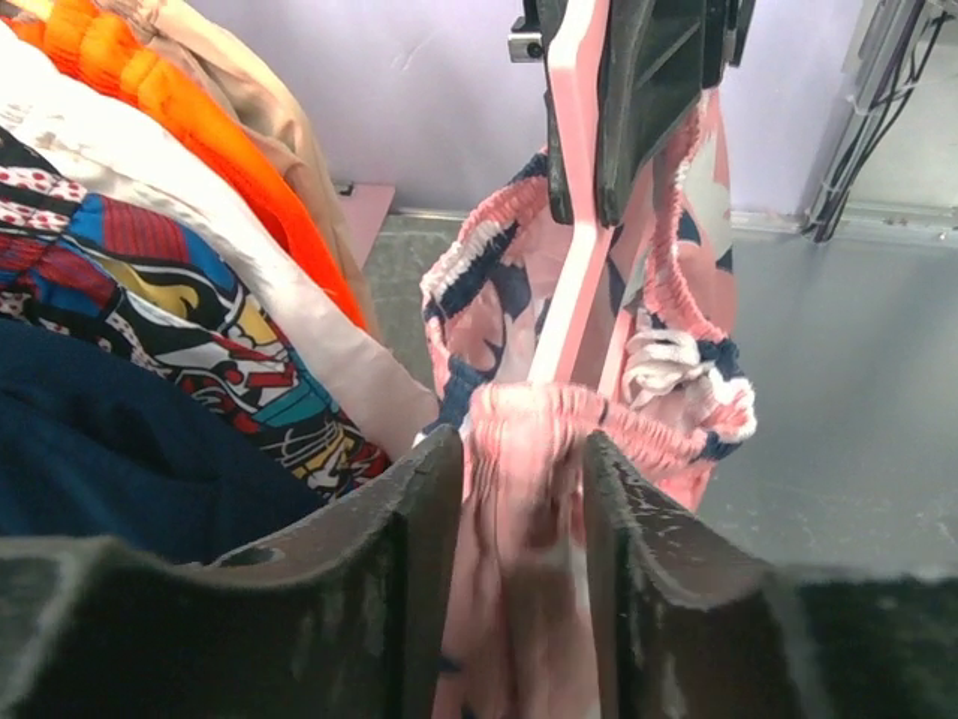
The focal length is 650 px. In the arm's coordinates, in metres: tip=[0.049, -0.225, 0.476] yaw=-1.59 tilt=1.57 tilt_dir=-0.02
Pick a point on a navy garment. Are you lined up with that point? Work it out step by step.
Navy garment: at (72, 450)
Going straight down, the gripper lands at: (522, 439)
Error right in the image ≈ -0.200 m
Error up in the image ≈ 0.062 m
Image right, in the arm's axes = (cos(yaw), sin(yaw)) = (cos(-1.59), sin(-1.59)) = (-0.019, -1.000)
Image up, in the arm's axes = (-sin(yaw), cos(yaw)) = (1.000, -0.019)
Move = error right * image right + error up * image up = -0.200 * (-0.019, -1.000) + 0.062 * (1.000, -0.019) = (0.066, 0.199) m
New position = tip + move = (0.049, -0.225) + (0.066, 0.199) = (0.115, -0.026) m
Length of the move = sqrt(0.066^2 + 0.199^2) = 0.210 m
Lined up (within 0.02 m)? 0.210 >= 0.02, so no
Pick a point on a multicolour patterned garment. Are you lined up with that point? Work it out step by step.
Multicolour patterned garment: at (45, 255)
Going straight down, the gripper lands at: (522, 439)
Error right in the image ≈ -0.219 m
Error up in the image ≈ 0.134 m
Image right, in the arm's axes = (cos(yaw), sin(yaw)) = (cos(-1.59), sin(-1.59)) = (-0.019, -1.000)
Image up, in the arm's axes = (-sin(yaw), cos(yaw)) = (1.000, -0.019)
Move = error right * image right + error up * image up = -0.219 * (-0.019, -1.000) + 0.134 * (1.000, -0.019) = (0.138, 0.216) m
New position = tip + move = (0.049, -0.225) + (0.138, 0.216) = (0.187, -0.009) m
Length of the move = sqrt(0.138^2 + 0.216^2) = 0.256 m
Lined up (within 0.02 m)? 0.256 >= 0.02, so no
